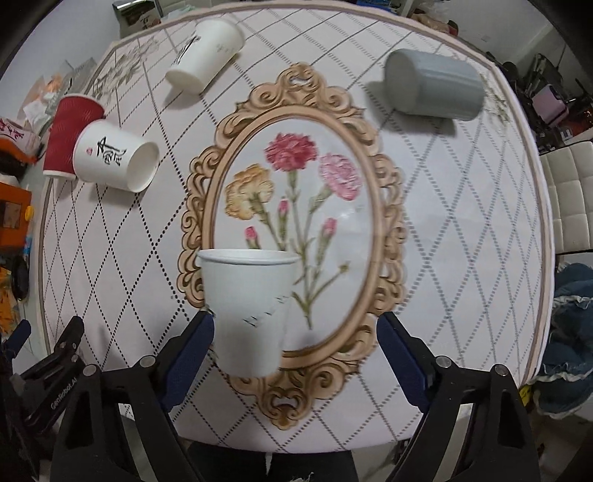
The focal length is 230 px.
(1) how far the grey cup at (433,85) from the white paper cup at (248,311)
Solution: Approx. 24.9 cm
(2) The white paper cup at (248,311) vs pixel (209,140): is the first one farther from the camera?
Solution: No
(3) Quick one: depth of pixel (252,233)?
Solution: Approx. 19.7 cm
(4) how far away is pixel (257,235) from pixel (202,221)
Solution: Approx. 5.5 cm
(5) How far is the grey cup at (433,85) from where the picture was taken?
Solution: Approx. 14.2 cm
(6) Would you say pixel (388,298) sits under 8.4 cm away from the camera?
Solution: No
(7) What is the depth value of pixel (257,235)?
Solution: Approx. 19.7 cm
